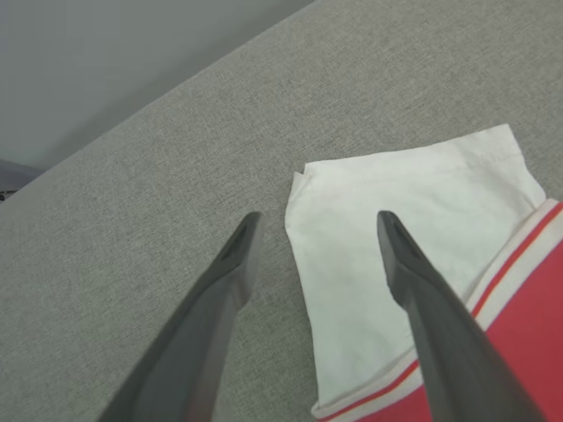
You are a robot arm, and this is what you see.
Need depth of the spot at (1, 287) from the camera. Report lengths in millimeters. 205 millimeters
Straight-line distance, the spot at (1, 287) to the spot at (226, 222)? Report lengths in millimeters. 168 millimeters
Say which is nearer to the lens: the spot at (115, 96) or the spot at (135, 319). the spot at (135, 319)
